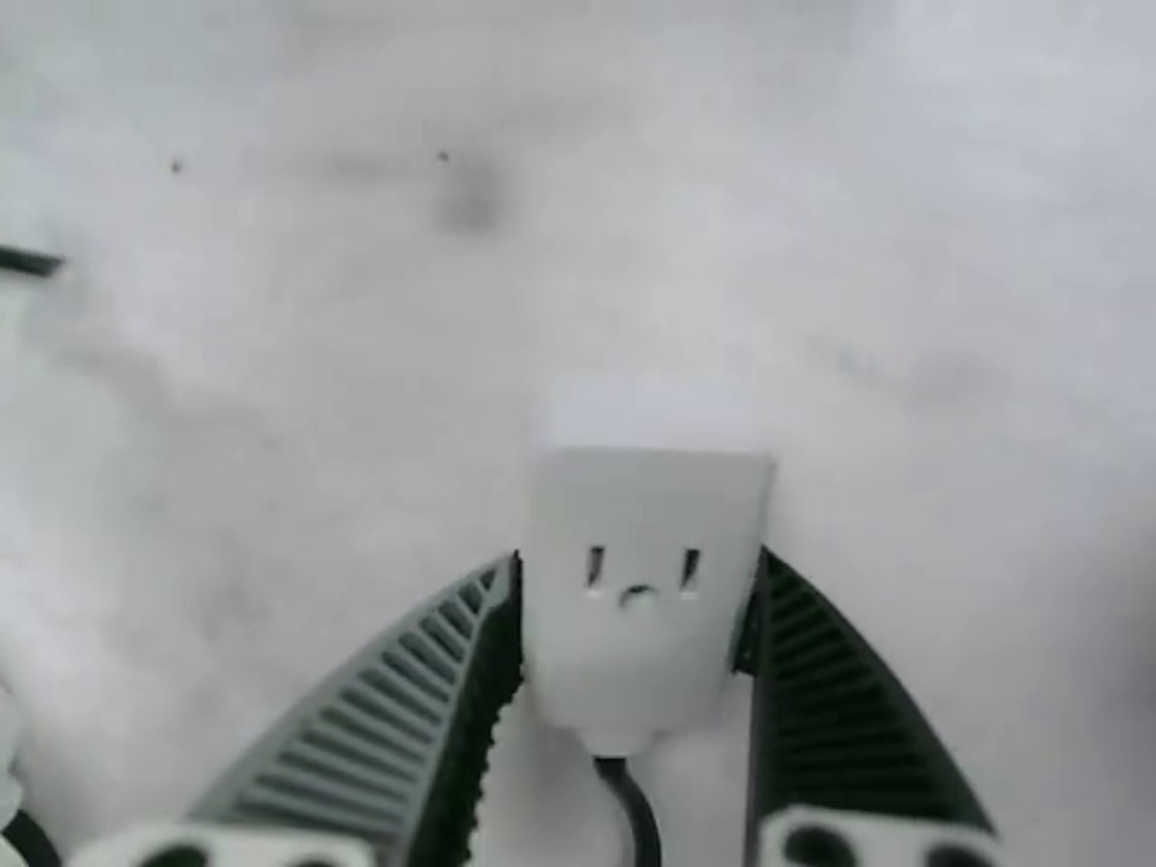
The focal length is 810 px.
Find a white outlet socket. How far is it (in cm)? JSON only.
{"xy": [652, 468], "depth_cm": 10.0}
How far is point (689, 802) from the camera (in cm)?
15.1
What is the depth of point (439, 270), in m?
0.124
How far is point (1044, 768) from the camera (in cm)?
14.4
